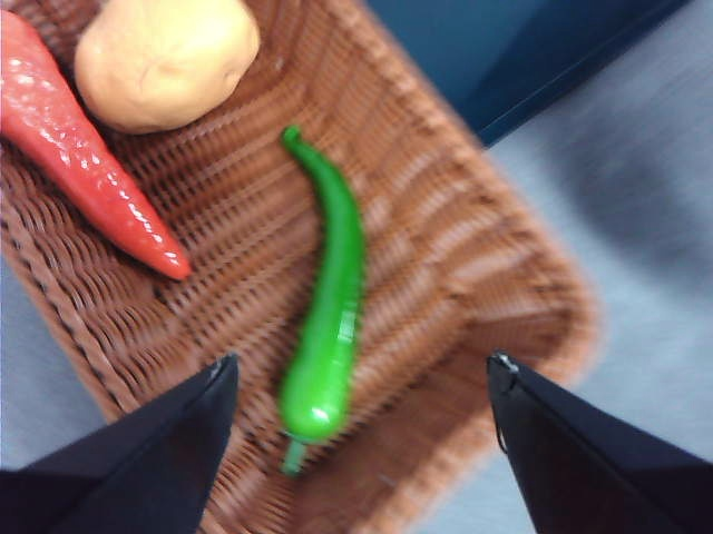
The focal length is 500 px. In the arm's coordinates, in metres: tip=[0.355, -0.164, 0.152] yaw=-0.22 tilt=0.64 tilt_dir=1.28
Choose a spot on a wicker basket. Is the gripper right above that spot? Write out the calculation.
Wicker basket: pixel (446, 279)
Spot straight below the gripper: (353, 387)
Gap right in the picture ≈ 0.051 m
Gap up in the picture ≈ 0.057 m
Picture right, in the arm's axes = (cos(yaw), sin(yaw)) = (cos(-0.22), sin(-0.22)) = (0.976, -0.218)
Picture up, in the arm's axes = (-sin(yaw), cos(yaw)) = (0.218, 0.976)
Move = gap right × picture right + gap up × picture up = 0.051 × (0.976, -0.218) + 0.057 × (0.218, 0.976) = (0.062, 0.045) m
Target = tip + move = (0.355, -0.164) + (0.062, 0.045) = (0.417, -0.119) m
Length of the move = √(0.062² + 0.045²) = 0.077 m
Lined up (within 0.02 m)? 0.077 ≥ 0.02, so no
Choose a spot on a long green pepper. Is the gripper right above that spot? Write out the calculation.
Long green pepper: pixel (329, 308)
Spot straight below the gripper: (353, 387)
Gap right in the picture ≈ -0.012 m
Gap up in the picture ≈ 0.036 m
Picture right, in the arm's axes = (cos(yaw), sin(yaw)) = (cos(-0.22), sin(-0.22)) = (0.976, -0.218)
Picture up, in the arm's axes = (-sin(yaw), cos(yaw)) = (0.218, 0.976)
Move = gap right × picture right + gap up × picture up = -0.012 × (0.976, -0.218) + 0.036 × (0.218, 0.976) = (-0.004, 0.038) m
Target = tip + move = (0.355, -0.164) + (-0.004, 0.038) = (0.351, -0.126) m
Length of the move = √((-0.004)² + 0.038²) = 0.038 m
Lined up (within 0.02 m)? 0.038 ≥ 0.02, so no
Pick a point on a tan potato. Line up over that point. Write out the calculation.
Tan potato: pixel (162, 57)
Spot straight below the gripper: (353, 387)
Gap right in the picture ≈ -0.089 m
Gap up in the picture ≈ 0.148 m
Picture right, in the arm's axes = (cos(yaw), sin(yaw)) = (cos(-0.22), sin(-0.22)) = (0.976, -0.218)
Picture up, in the arm's axes = (-sin(yaw), cos(yaw)) = (0.218, 0.976)
Move = gap right × picture right + gap up × picture up = -0.089 × (0.976, -0.218) + 0.148 × (0.218, 0.976) = (-0.055, 0.164) m
Target = tip + move = (0.355, -0.164) + (-0.055, 0.164) = (0.300, 0.000) m
Length of the move = √((-0.055)² + 0.164²) = 0.173 m
Lined up to begin with (within 0.02 m)? 0.173 ≥ 0.02, so no
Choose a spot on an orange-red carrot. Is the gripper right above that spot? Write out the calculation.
Orange-red carrot: pixel (84, 156)
Spot straight below the gripper: (353, 387)
Gap right in the picture ≈ -0.124 m
Gap up in the picture ≈ 0.102 m
Picture right, in the arm's axes = (cos(yaw), sin(yaw)) = (cos(-0.22), sin(-0.22)) = (0.976, -0.218)
Picture up, in the arm's axes = (-sin(yaw), cos(yaw)) = (0.218, 0.976)
Move = gap right × picture right + gap up × picture up = -0.124 × (0.976, -0.218) + 0.102 × (0.218, 0.976) = (-0.099, 0.127) m
Target = tip + move = (0.355, -0.164) + (-0.099, 0.127) = (0.256, -0.037) m
Length of the move = √((-0.099)² + 0.127²) = 0.161 m
Lined up (within 0.02 m)? 0.161 ≥ 0.02, so no
